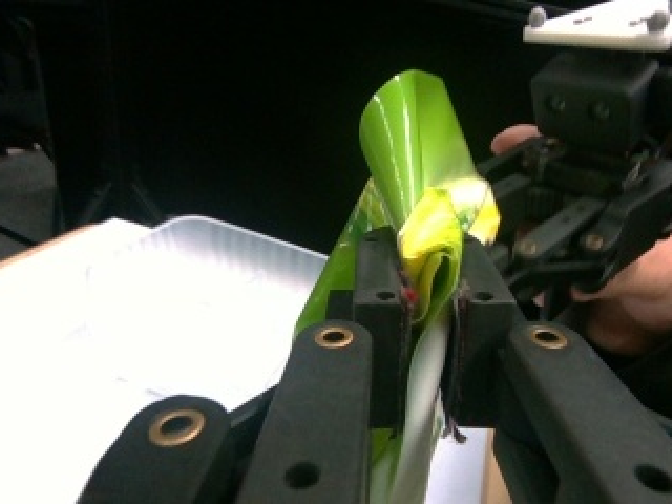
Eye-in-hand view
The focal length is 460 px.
What's the depth of the point at (x=158, y=181) in this frame? I need it in cm. Answer in JSON.

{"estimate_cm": 142.3}

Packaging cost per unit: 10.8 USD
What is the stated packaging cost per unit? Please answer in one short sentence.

The stated packaging cost per unit is 10.8 USD.

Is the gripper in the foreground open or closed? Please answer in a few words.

Closed, gripping an object.

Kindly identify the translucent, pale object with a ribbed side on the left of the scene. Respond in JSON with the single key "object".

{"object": "plastic tray"}

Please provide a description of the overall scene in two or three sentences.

A black gripper in the foreground holds a shiny green and yellow plastic package above a white surface. A translucent plastic tray rests on the left, and part of a person's hand is visible beside another black mechanical device on the right. The background is very dark.

I'd like the distance from the camera to the bag located at (x=416, y=135). I need it in cm. Answer in JSON.

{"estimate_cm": 12.5}

